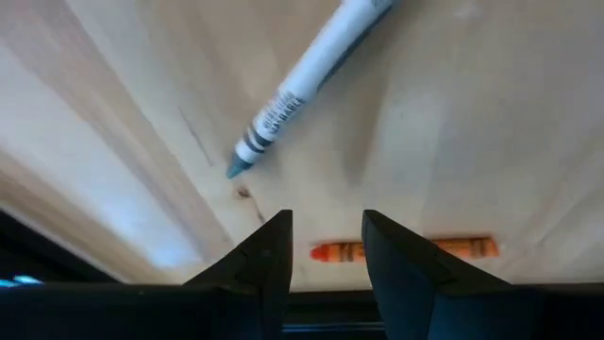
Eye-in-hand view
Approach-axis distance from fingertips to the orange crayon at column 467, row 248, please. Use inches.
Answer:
0.9
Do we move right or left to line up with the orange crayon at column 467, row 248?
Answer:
right
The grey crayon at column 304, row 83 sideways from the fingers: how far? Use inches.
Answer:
0.4 to the left
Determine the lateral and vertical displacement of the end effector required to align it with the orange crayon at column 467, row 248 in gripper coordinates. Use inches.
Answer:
2.5 to the right, 1.0 down
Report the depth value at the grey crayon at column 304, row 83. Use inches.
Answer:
2.9
